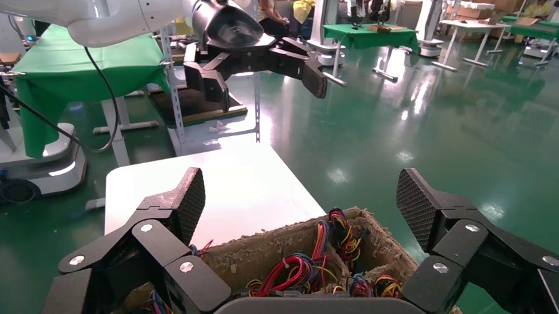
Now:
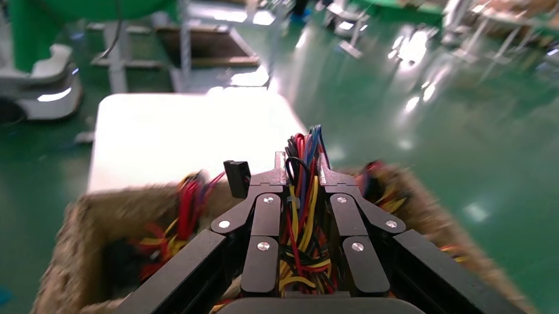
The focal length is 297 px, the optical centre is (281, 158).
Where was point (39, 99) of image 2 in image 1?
[48, 176]
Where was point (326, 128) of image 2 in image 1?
[322, 157]
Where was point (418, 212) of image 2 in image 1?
[381, 243]
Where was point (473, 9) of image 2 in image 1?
[443, 21]
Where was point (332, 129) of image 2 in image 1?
[329, 157]
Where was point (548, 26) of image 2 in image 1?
[518, 25]
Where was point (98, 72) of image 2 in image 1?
[100, 138]
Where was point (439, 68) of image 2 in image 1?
[422, 80]
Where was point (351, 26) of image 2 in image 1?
[330, 56]
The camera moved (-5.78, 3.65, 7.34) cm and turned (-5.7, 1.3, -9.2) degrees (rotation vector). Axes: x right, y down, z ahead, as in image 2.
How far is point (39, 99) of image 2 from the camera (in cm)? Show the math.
In image 1: (48, 176)
Lens distortion: small
With the camera's turn undone = (48, 176) rotated by (5.7, -1.3, 9.2) degrees = (38, 108)
Parallax in y = 108 - 99 = 9 px, too small to triangulate
Estimated depth ≈ 159.5 cm
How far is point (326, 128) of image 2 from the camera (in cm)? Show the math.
In image 1: (322, 157)
Lens distortion: small
With the camera's turn undone = (322, 157) rotated by (5.7, -1.3, 9.2) degrees = (317, 134)
Parallax in x = 317 - 326 = -9 px, too small to triangulate
Estimated depth ≈ 206.7 cm
